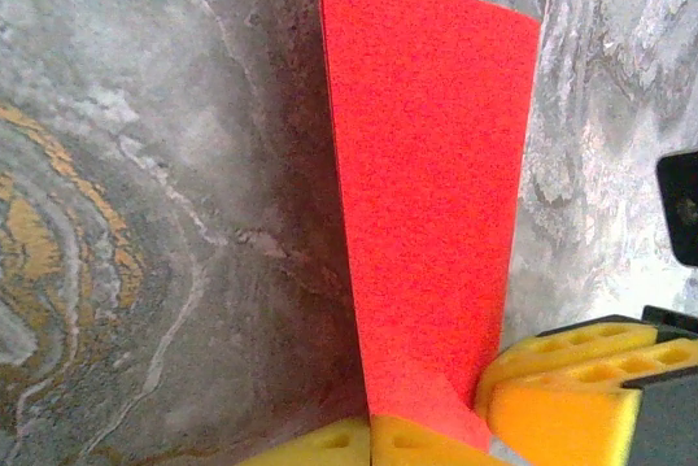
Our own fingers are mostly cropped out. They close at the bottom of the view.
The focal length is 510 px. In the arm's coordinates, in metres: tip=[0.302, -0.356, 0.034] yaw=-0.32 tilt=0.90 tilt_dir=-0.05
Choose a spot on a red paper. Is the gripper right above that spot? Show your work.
Red paper: at (430, 64)
Where the gripper would land: (302, 413)
Offset right in the picture ≈ 0.036 m
Offset up in the picture ≈ 0.070 m
Picture right, in the arm's axes = (cos(yaw), sin(yaw)) = (cos(-0.32), sin(-0.32)) = (0.949, -0.315)
Picture up, in the arm's axes = (-sin(yaw), cos(yaw)) = (0.315, 0.949)
Move = offset right · picture right + offset up · picture up = 0.036 · (0.949, -0.315) + 0.070 · (0.315, 0.949) = (0.056, 0.055) m
New position = tip + move = (0.302, -0.356) + (0.056, 0.055) = (0.358, -0.301) m
Length of the move = √(0.056² + 0.055²) = 0.078 m
Lined up (within 0.02 m)? 0.078 ≥ 0.02, so no
